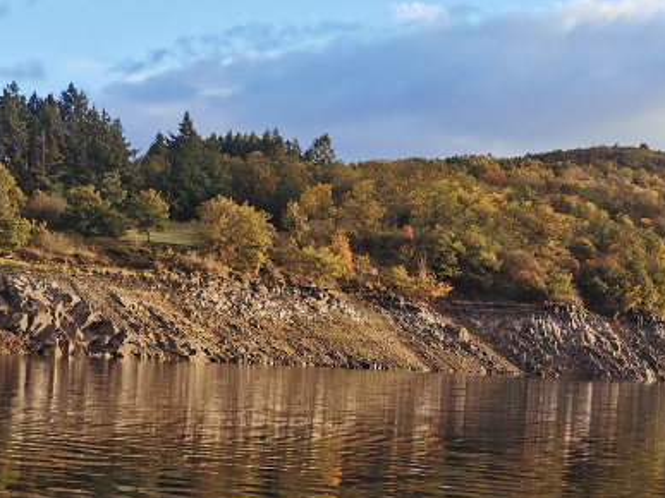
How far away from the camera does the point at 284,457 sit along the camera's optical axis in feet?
82.9

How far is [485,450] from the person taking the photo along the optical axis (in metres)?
29.0

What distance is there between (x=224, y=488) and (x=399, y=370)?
5773 centimetres

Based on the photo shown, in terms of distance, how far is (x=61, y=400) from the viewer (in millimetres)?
36004

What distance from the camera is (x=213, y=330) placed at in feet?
254

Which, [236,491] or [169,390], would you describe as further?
[169,390]

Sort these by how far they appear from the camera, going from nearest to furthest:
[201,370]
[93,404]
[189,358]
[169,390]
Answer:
1. [93,404]
2. [169,390]
3. [201,370]
4. [189,358]

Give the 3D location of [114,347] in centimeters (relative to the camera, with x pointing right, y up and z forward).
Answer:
(-1336, -606, 7123)

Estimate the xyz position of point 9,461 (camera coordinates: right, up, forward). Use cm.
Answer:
(-612, -402, 2206)

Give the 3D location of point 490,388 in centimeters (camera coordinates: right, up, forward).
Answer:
(818, -725, 6002)

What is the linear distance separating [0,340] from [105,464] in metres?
49.1

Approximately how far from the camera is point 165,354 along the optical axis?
237 feet

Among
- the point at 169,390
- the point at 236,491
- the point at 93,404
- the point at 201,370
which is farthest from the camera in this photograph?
the point at 201,370

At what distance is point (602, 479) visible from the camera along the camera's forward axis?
24653 mm

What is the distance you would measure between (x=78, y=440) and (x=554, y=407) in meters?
25.8

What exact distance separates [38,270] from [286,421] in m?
48.8

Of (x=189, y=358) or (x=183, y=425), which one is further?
(x=189, y=358)

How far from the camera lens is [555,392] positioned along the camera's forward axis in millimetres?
59995

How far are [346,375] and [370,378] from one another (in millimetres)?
2870

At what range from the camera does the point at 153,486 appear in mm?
19976

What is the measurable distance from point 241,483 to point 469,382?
46612mm

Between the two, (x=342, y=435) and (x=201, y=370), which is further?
(x=201, y=370)

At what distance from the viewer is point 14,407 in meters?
32.8
